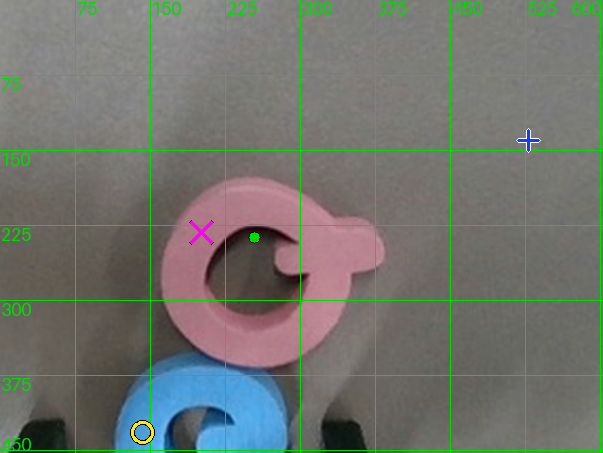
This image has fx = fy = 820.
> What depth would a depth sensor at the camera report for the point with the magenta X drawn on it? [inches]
5.4 inches.
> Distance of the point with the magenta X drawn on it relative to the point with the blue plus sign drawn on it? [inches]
2.4 inches.
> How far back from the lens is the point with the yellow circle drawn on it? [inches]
5.6 inches.
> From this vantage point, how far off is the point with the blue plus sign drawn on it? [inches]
5.8 inches.
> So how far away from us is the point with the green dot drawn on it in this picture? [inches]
5.8 inches.
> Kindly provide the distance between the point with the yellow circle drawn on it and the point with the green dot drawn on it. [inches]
1.5 inches.
